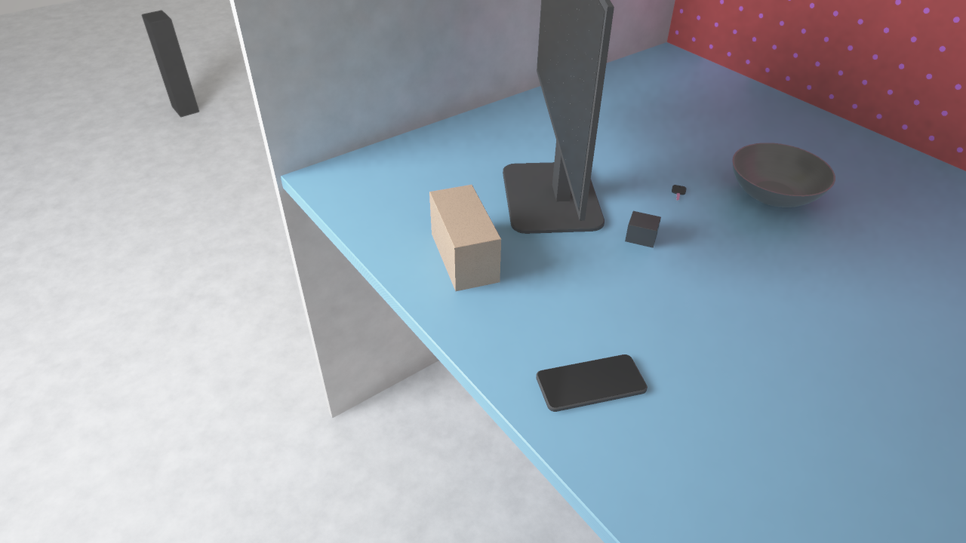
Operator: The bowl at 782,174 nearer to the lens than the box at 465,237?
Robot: No
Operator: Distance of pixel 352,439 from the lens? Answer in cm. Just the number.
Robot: 178
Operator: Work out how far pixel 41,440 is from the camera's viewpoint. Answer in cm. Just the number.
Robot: 177
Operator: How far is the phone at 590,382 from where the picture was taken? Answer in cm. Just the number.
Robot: 92
